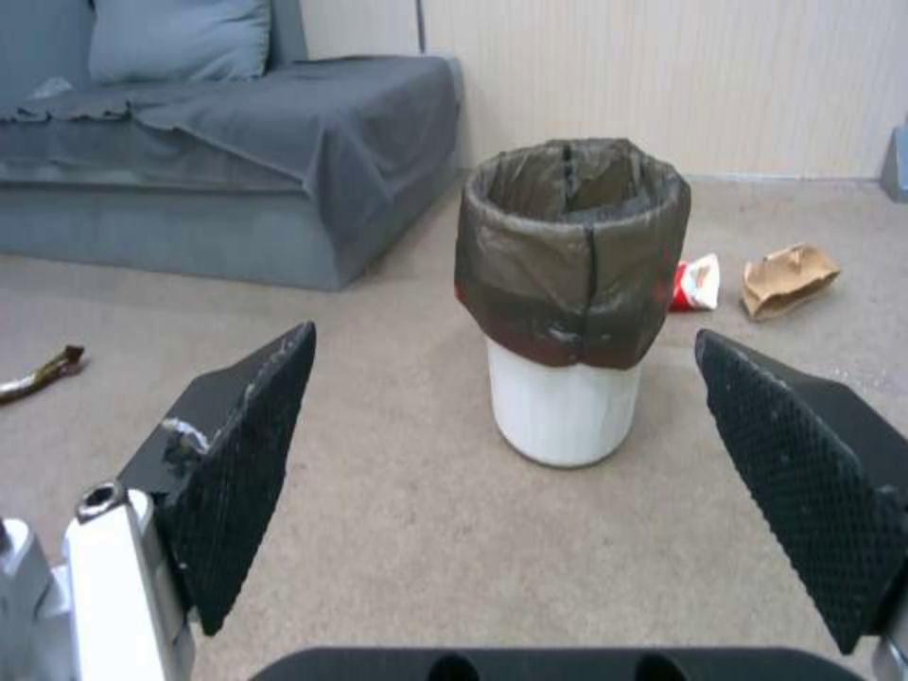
Query: Tell me how far into the scene the trash bin sits, measured from the camera. Give it in cm. Tell me briefly.
Result: About 48.4 cm from the camera.
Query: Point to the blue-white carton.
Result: I can't see the blue-white carton here.
Query: Where in the image do you see a brown paper bag, and how far from the camera (in cm)?
Result: x=788, y=277, 84.2 cm
